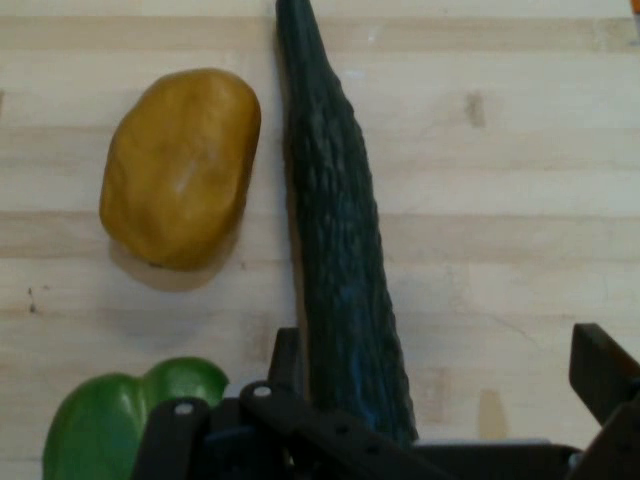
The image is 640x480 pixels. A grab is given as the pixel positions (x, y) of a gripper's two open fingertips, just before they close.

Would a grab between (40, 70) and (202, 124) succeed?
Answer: No

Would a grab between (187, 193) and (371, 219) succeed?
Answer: No

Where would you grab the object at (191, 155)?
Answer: [[84, 227], [281, 164]]

